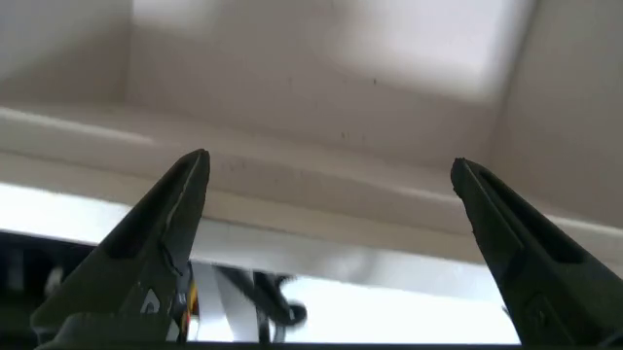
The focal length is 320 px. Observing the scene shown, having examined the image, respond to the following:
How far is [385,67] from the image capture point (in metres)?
0.290

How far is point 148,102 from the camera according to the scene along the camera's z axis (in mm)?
280

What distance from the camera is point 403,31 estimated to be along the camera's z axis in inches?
11.15

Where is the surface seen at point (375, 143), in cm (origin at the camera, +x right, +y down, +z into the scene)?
(6.2, -3.0, 30.4)

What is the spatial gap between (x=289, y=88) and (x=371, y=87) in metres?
0.076

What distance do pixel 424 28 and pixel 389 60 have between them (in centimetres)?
4.1

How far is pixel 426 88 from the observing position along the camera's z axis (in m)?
0.293

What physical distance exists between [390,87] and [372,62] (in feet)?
0.092

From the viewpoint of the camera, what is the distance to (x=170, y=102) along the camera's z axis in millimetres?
285

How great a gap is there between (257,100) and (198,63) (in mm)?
61

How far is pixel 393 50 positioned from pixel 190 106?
191 millimetres

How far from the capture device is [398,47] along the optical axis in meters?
0.287

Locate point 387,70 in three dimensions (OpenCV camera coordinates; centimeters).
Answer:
(7.1, -9.5, 29.1)

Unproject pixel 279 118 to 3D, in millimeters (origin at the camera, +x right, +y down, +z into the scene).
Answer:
(-28, -52, 295)

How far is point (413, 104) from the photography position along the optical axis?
29.7 cm

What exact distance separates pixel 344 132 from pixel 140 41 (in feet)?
0.645

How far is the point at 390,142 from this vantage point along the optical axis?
0.998ft

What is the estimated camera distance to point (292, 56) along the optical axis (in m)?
0.285
